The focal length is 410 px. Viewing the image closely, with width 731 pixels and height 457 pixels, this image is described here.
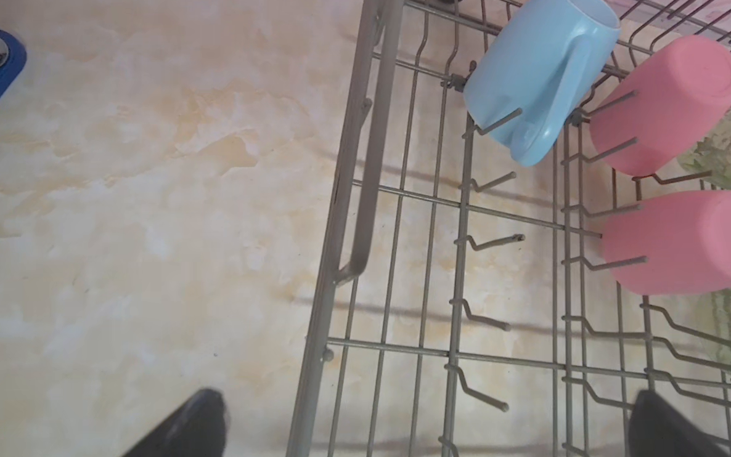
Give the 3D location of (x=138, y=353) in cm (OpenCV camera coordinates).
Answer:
(-14.7, 7.4, 30.9)

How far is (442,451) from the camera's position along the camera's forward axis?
313 mm

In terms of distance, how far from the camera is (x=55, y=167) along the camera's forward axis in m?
0.316

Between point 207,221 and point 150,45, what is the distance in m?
0.142

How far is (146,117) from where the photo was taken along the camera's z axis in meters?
0.333

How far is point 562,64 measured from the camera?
0.250 meters

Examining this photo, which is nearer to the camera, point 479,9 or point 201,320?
point 201,320

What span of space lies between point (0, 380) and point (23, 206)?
0.101 metres

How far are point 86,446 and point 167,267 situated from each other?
107mm

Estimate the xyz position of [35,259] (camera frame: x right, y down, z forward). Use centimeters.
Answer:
(-21.1, 1.6, 30.6)

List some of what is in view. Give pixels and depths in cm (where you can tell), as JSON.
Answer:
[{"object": "blue mug", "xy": [537, 78], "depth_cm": 26.2}, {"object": "pink cup", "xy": [672, 103], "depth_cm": 26.7}, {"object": "dish rack", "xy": [367, 116]}]

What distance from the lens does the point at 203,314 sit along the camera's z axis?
320 millimetres

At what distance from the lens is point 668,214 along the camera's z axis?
10.90 inches

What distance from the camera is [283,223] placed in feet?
1.117

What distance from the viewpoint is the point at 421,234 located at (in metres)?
0.360

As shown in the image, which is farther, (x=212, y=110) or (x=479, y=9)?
(x=479, y=9)

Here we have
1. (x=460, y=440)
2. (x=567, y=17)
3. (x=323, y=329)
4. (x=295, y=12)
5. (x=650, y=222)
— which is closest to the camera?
(x=323, y=329)

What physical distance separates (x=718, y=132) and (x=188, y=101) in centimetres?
45.3
